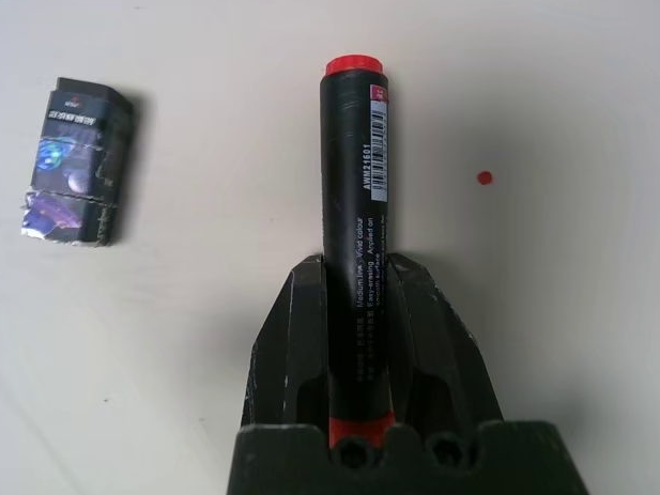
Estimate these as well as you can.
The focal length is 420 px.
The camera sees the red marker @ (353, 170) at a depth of 10.8 centimetres.
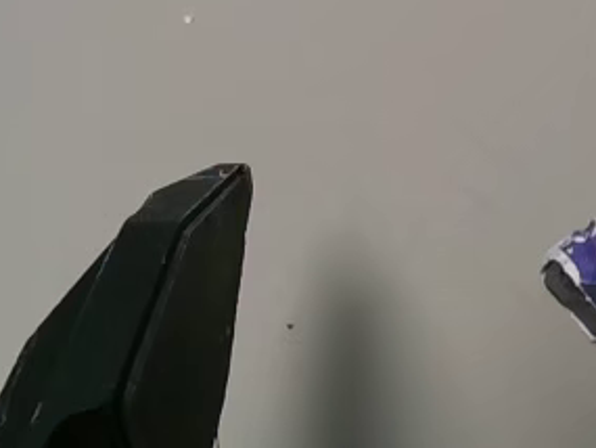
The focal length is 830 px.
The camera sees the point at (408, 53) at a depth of 17.1 centimetres.
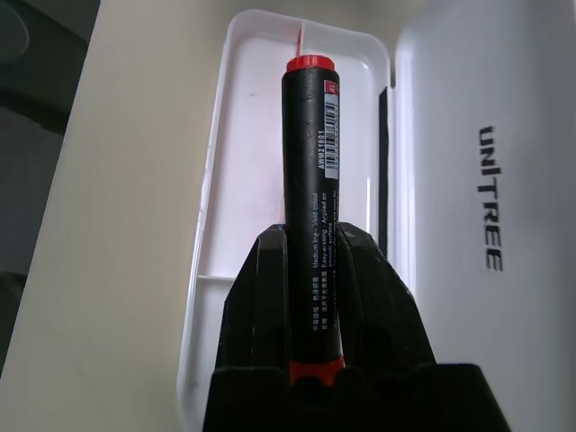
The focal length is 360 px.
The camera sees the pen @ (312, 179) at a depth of 10.9 centimetres.
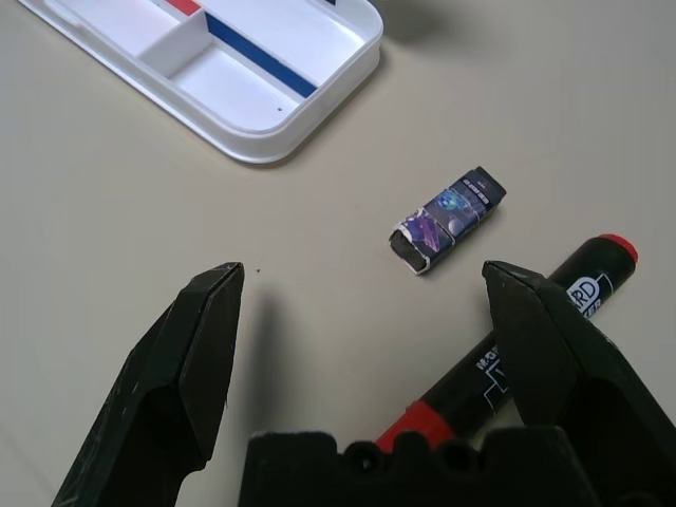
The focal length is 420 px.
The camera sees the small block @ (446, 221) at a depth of 14.2 centimetres.
